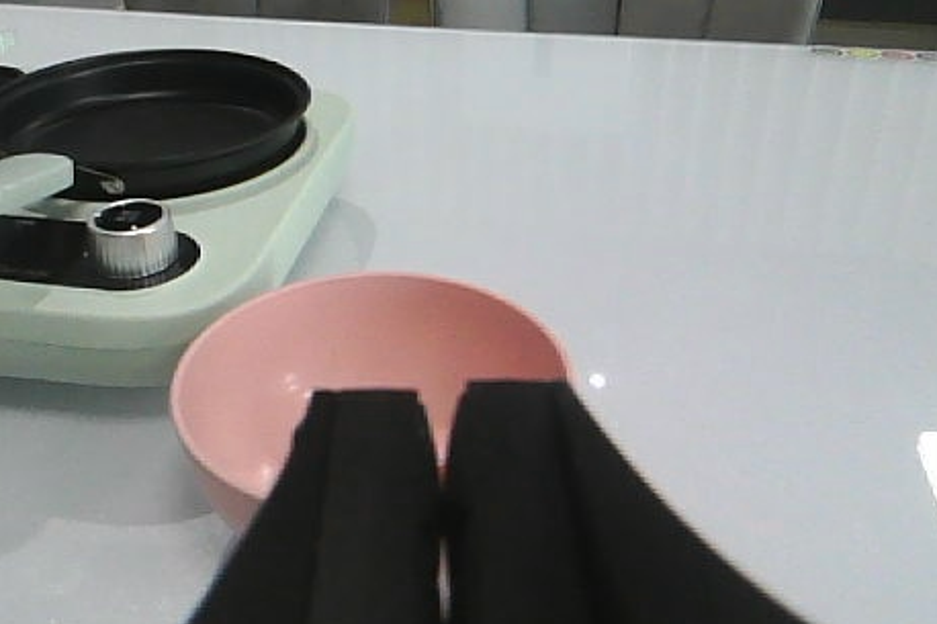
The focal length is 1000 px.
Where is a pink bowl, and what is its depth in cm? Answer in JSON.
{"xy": [416, 332], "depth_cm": 38.9}
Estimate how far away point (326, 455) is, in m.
0.10
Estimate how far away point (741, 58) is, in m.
0.83
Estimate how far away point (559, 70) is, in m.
0.80
